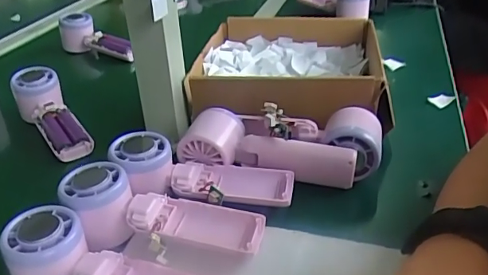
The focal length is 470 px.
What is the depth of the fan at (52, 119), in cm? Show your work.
Endpoints: (24, 68), (75, 160)
Actual size ≈ 12.9 cm
Size in the image = √((75 − 24)² + (160 − 68)²) = 105 px
Depth = focal length × actual size ÷ size in the image = 470 × 12.9 ÷ 105 = 57.7 cm
